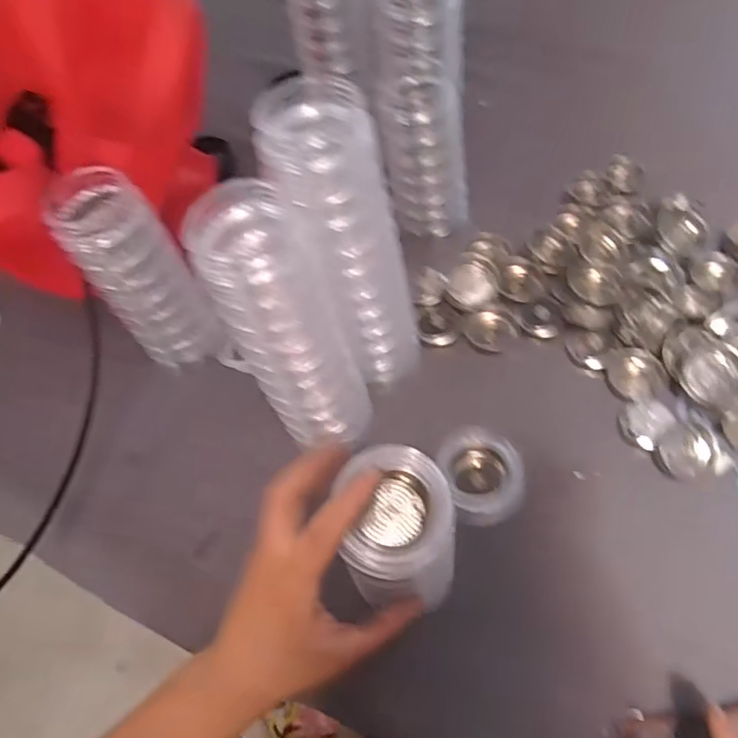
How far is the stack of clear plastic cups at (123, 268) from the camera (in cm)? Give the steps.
Opposite edges: (66, 175), (205, 358)
Real size ≈ 18.0 cm
Apparent size = √((205 − 66)² + (358 − 175)²) = 230 px
Focal length ≈ 590 px
Distance = focal length × real size ÷ apparent size = 590 × 18.0 ÷ 230 = 46.2 cm
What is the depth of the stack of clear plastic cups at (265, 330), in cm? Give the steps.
Opposite edges: (213, 187), (345, 443)
Real size ≈ 19.3 cm
Apparent size = √((345 − 213)² + (443 − 187)²) = 288 px
Distance = focal length × real size ÷ apparent size = 590 × 19.3 ÷ 288 = 39.5 cm
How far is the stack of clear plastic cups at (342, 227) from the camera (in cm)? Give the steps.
Opposite edges: (294, 76), (395, 383)
Real size ≈ 22.2 cm
Apparent size = √((395 − 294)² + (383 − 76)²) = 323 px
Distance = focal length × real size ÷ apparent size = 590 × 22.2 ÷ 323 = 40.6 cm
